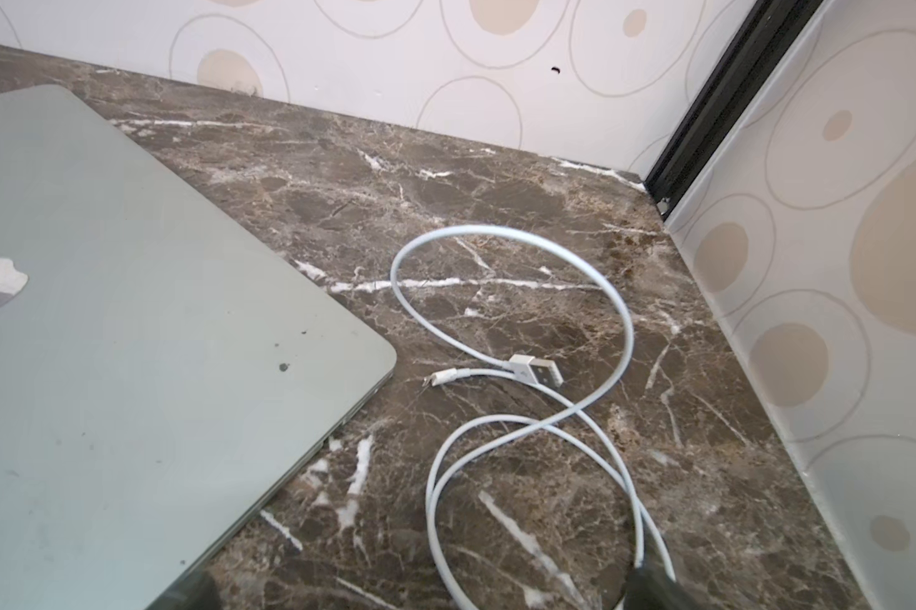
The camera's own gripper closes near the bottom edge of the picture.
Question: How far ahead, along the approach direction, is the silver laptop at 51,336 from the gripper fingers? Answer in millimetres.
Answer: 95 mm

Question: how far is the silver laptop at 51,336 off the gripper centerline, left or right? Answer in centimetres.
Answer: 15.6 cm left

